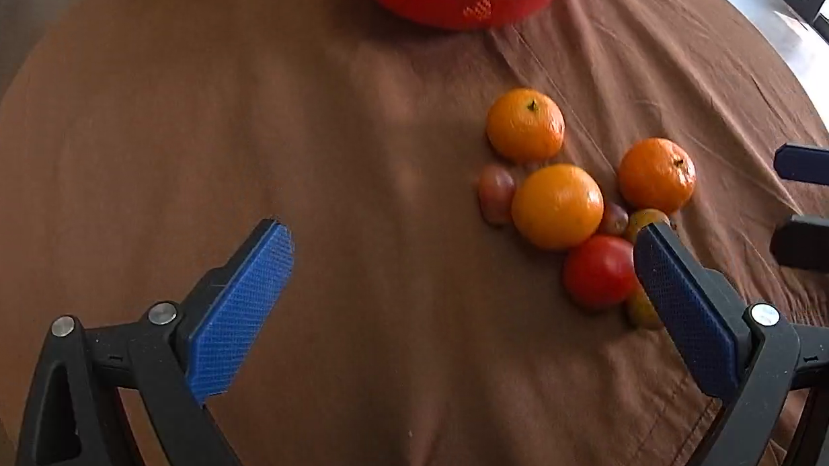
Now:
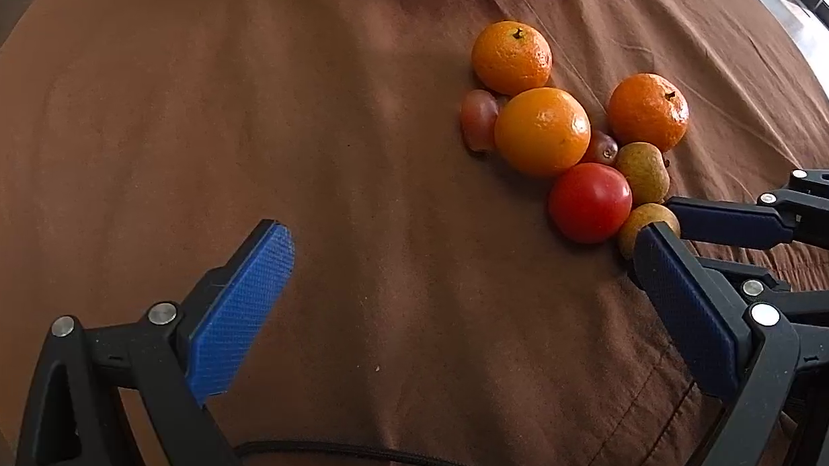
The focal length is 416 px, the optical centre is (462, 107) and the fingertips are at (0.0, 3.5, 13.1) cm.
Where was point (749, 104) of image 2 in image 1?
[753, 153]
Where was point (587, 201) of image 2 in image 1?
[600, 271]
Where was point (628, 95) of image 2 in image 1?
[639, 163]
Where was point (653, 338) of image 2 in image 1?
[659, 390]
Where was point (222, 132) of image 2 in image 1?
[241, 204]
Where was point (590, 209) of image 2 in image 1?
[602, 278]
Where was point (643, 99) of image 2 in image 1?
[652, 168]
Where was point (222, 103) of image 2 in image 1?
[238, 174]
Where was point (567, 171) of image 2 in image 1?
[581, 245]
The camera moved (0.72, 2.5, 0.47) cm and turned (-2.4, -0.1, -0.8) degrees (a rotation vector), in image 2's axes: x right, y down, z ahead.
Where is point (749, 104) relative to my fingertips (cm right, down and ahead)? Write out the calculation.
In image 1: (753, 153)
Lens distortion: too large to triangulate
Estimated depth ≈ 22.2 cm
Right of the camera ≈ 18.6 cm
Down from the camera ≈ -0.2 cm
From the fingertips = (right, down, depth) - fingertips = (18.6, -0.2, 22.2) - (0.0, 3.5, 13.1) = (18.6, -3.7, 9.1) cm
Between the fingers? no
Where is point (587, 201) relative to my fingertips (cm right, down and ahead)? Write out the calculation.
In image 1: (600, 271)
Lens distortion: too large to triangulate
Estimated depth ≈ 14.3 cm
Right of the camera ≈ 4.5 cm
Down from the camera ≈ 3.4 cm
From the fingertips = (right, down, depth) - fingertips = (4.5, 3.4, 14.3) - (0.0, 3.5, 13.1) = (4.5, -0.1, 1.2) cm
Between the fingers? maybe
